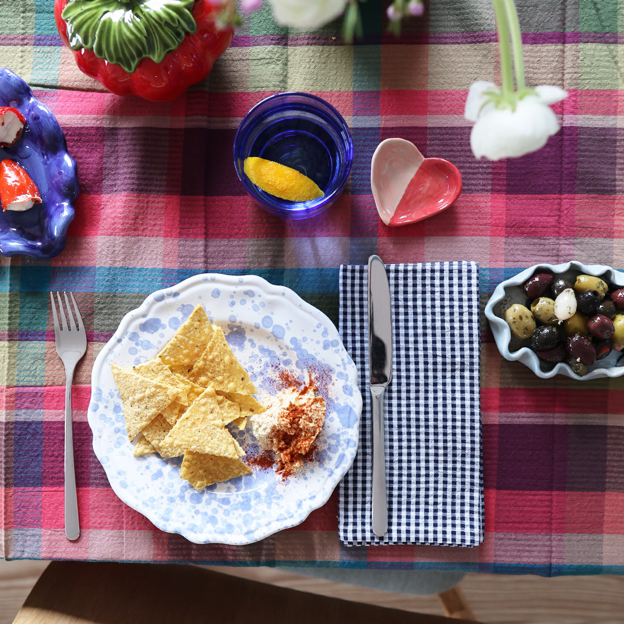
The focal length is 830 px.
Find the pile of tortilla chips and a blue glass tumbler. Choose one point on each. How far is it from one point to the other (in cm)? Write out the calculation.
Pile of tortilla chips: pixel (190, 403), depth ≈ 64.4 cm
Blue glass tumbler: pixel (296, 148), depth ≈ 65.2 cm
Gap in the image plane ≈ 21.5 cm
Depth gap = 65.2 - 64.4 = 0.8 cm
Total distance = √(gap in the image plane² + depth gap²) = √(21.5² + 0.8²) = 21.5 cm
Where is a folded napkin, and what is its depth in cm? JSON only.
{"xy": [420, 408], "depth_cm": 65.5}
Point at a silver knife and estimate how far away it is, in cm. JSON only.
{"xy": [378, 381], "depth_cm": 64.7}
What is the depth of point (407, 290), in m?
0.66
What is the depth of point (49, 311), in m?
0.67
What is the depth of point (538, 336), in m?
0.62
